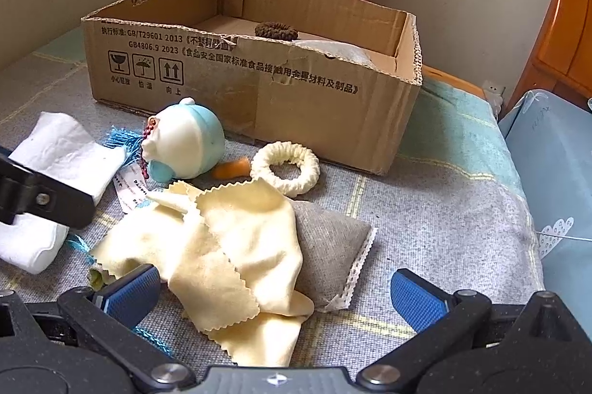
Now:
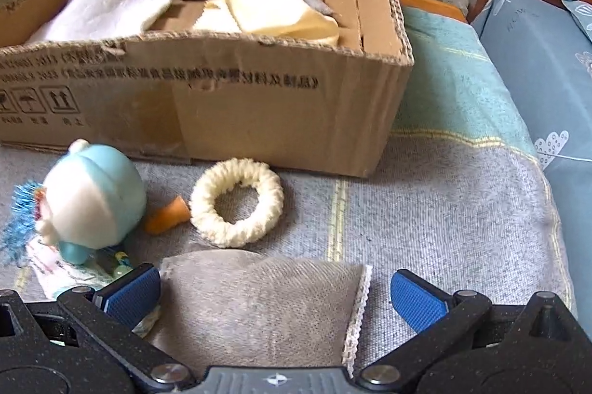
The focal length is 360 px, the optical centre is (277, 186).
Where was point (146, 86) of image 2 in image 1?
[242, 73]
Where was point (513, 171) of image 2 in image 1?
[499, 198]
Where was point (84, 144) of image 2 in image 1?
[191, 101]
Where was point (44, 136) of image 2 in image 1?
[142, 99]
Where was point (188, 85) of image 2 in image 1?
[271, 77]
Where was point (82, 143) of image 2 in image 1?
[189, 100]
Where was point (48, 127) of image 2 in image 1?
[151, 92]
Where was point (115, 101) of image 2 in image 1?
[215, 80]
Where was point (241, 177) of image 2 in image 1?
[291, 155]
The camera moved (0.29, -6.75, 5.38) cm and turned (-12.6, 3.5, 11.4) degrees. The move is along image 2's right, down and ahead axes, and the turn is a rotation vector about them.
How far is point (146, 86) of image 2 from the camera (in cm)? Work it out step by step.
In image 1: (242, 73)
Lens distortion: too large to triangulate
Estimated depth ≈ 14.5 cm
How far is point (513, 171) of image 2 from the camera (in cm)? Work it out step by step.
In image 1: (499, 198)
Lens distortion: too large to triangulate
Estimated depth ≈ 19.1 cm
